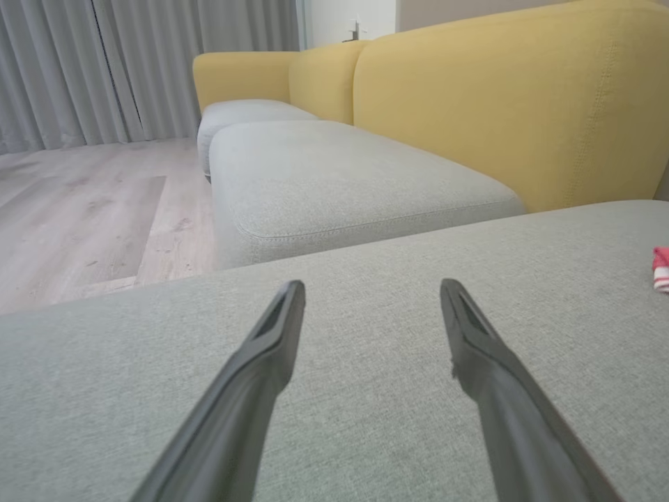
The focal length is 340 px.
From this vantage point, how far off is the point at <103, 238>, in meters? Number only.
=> 1.327
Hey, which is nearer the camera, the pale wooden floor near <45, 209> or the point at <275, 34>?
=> pale wooden floor near <45, 209>
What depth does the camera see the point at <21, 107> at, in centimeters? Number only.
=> 284.3
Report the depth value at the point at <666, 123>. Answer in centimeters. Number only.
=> 57.3
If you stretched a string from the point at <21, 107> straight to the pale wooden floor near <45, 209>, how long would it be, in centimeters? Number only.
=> 190.0
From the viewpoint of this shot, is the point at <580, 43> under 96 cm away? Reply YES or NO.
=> YES
